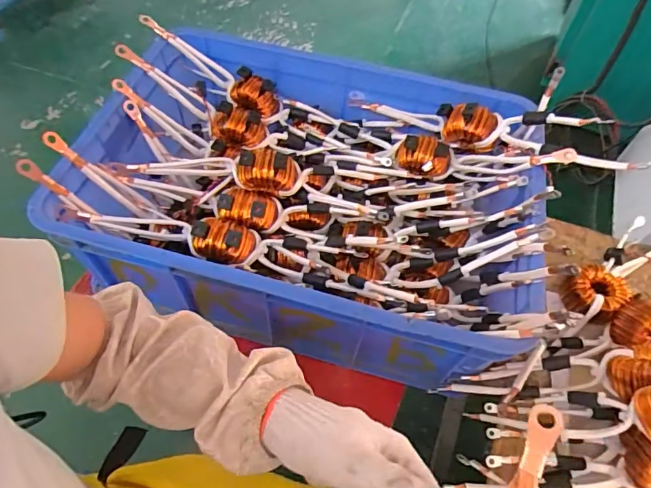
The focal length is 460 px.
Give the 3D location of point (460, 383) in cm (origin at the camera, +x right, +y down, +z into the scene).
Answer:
(17.7, 18.3, 60.5)

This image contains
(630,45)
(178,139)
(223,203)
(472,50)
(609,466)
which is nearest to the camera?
(609,466)

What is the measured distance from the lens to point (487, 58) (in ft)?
7.241

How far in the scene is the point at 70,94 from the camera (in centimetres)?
192.1

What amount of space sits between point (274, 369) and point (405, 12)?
2.378 m

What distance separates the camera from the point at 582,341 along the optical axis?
2.015ft

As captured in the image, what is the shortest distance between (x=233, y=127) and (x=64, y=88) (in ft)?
5.391

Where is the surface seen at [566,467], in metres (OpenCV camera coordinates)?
(0.268, 0.249, 0.514)

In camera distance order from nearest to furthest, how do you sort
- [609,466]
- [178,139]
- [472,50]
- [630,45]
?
1. [609,466]
2. [178,139]
3. [630,45]
4. [472,50]

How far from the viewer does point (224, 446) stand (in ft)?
1.140

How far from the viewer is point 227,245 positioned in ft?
1.961

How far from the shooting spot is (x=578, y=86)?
1567 mm

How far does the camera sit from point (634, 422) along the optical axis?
18.81 inches

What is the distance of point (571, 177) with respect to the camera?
66.55 inches

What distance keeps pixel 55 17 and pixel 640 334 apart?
2.697 metres

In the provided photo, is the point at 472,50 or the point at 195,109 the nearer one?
the point at 195,109

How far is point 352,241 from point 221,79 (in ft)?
1.255

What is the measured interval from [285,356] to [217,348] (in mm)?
55

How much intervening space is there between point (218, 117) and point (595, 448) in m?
0.678

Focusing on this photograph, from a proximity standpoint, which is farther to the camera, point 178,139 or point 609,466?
point 178,139

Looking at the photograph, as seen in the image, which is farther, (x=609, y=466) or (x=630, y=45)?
(x=630, y=45)

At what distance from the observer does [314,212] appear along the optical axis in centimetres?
66.9

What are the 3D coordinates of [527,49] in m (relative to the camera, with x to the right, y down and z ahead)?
(0.998, -0.959, 2.269)
